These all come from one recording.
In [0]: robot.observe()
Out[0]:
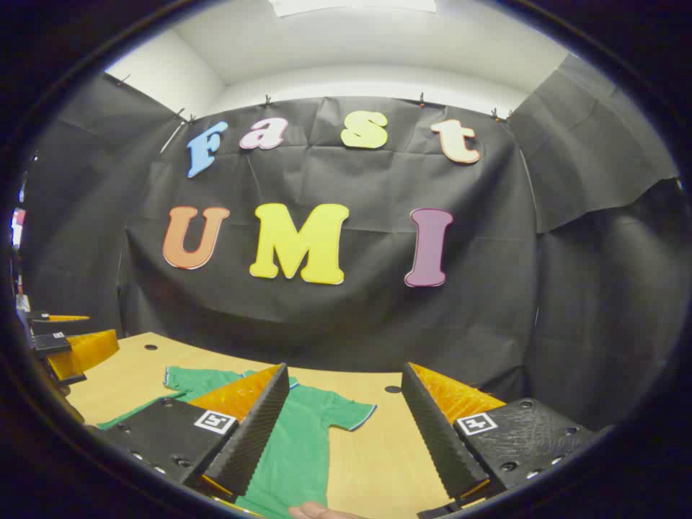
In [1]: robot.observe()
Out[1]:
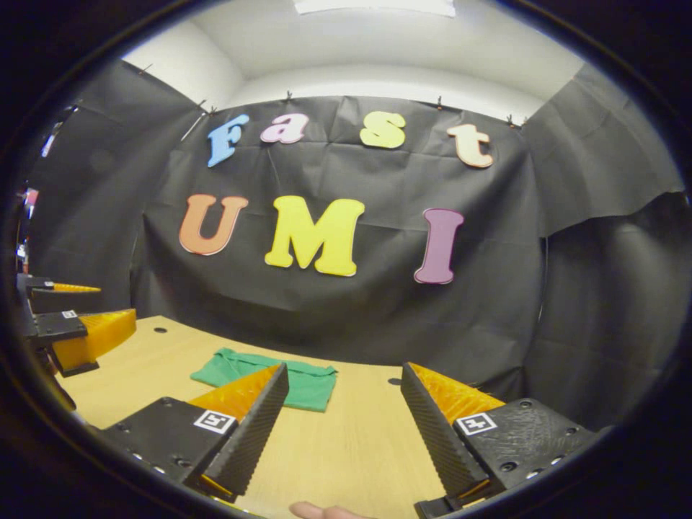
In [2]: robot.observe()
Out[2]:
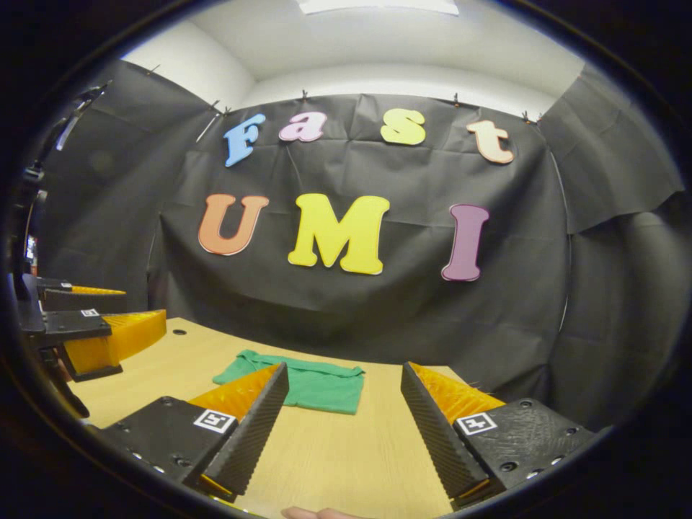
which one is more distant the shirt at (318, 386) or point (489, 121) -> point (489, 121)
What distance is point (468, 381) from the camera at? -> roughly 63.7 cm
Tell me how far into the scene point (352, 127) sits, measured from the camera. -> roughly 84.8 cm
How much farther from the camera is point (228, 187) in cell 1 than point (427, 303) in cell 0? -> 12.7 cm
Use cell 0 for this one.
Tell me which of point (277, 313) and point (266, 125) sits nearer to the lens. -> point (277, 313)
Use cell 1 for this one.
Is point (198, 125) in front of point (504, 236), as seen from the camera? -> no
